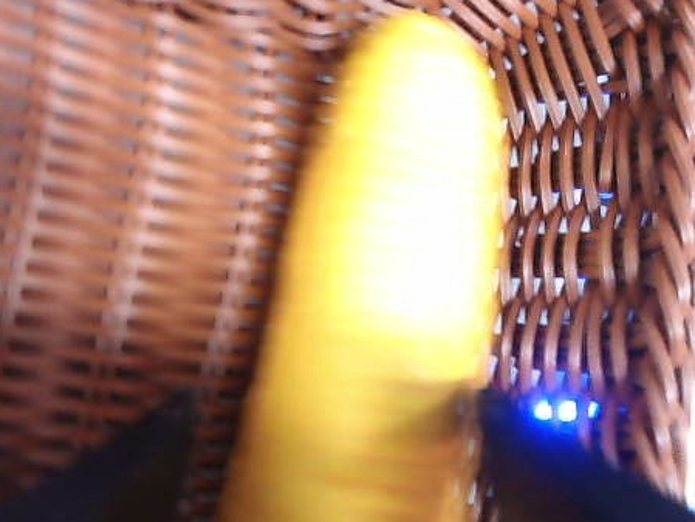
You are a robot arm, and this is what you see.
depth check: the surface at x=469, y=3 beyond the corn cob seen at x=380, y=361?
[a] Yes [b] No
a

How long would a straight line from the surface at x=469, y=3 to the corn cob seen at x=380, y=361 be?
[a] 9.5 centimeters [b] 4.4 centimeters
a

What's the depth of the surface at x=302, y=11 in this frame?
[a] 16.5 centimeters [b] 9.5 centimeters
a

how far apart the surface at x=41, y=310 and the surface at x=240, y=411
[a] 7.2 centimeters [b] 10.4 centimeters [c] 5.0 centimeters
c

